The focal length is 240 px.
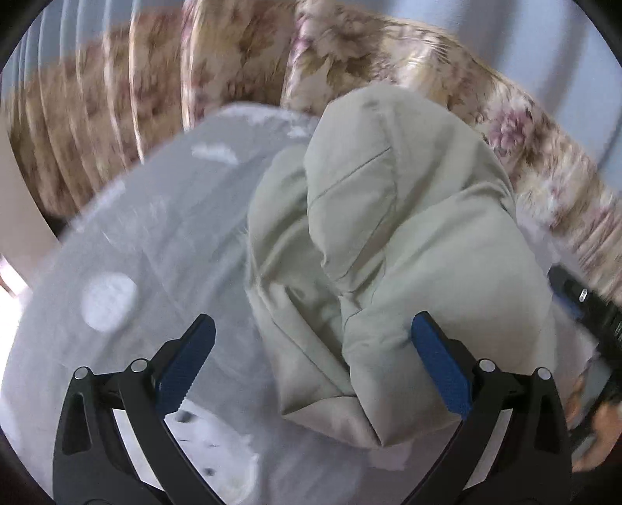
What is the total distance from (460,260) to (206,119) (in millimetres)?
424

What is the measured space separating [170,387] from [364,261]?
0.393ft

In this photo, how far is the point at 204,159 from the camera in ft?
0.87

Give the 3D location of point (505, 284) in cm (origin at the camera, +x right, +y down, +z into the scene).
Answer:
(11.1, 2.0, 10.3)

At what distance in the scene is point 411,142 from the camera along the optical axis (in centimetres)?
13.7

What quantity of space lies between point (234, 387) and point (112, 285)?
129mm

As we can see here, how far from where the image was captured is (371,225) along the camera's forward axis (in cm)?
13.7

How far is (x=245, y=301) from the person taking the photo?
16.5 cm

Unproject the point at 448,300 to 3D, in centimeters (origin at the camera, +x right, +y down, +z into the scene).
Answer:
(7.3, 2.7, 11.1)

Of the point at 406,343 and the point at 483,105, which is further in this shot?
the point at 483,105

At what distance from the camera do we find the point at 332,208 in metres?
0.14

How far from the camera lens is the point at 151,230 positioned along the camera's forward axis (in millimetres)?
187

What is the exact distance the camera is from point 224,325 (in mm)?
151

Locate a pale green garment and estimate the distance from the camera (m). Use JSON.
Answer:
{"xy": [388, 241], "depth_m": 0.144}

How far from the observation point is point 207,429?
10.4 centimetres

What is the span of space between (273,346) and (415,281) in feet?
0.31

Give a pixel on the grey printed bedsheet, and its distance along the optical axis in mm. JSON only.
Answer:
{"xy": [147, 241], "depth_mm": 179}

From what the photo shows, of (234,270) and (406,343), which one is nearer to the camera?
(406,343)

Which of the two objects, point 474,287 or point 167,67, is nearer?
point 474,287
